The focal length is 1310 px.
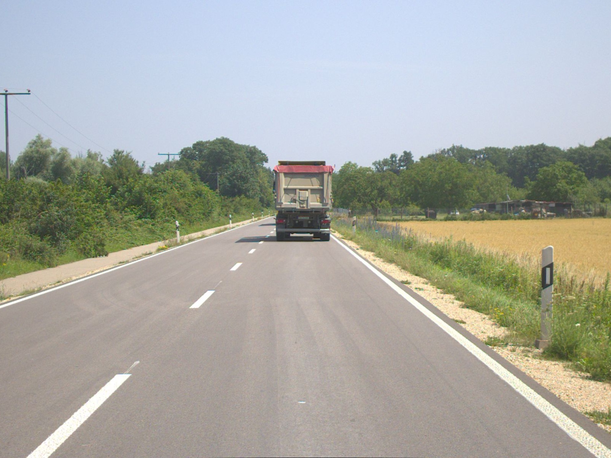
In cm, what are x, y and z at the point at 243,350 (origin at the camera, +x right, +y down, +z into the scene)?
(-67, 129, 1393)

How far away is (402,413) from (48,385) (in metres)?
3.49

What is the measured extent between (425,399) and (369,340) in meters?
4.60

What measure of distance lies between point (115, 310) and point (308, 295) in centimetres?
368

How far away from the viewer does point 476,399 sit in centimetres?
1053

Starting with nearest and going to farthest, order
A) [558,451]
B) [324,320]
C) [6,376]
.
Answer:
1. [558,451]
2. [6,376]
3. [324,320]

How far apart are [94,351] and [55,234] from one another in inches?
1415

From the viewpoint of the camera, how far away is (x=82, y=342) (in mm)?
15346

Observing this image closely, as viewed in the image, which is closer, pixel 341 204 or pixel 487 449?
pixel 487 449

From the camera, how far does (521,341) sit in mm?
14927

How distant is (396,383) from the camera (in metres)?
11.4

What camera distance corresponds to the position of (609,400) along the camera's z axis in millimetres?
10917

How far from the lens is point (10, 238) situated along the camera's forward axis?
39.8m

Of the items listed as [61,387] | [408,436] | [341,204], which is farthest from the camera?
[341,204]

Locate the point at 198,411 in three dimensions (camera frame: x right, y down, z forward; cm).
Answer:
(-80, 136, 981)

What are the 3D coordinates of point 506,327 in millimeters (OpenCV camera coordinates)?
(2700, 1319, 17623)

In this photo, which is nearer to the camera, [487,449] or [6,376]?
[487,449]

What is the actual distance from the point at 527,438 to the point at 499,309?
11.3m

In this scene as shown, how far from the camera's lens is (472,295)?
75.3 ft

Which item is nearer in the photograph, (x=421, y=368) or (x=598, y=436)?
(x=598, y=436)

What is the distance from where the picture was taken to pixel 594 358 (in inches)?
541

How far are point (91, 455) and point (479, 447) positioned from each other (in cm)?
248

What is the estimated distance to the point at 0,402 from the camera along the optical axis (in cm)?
1048
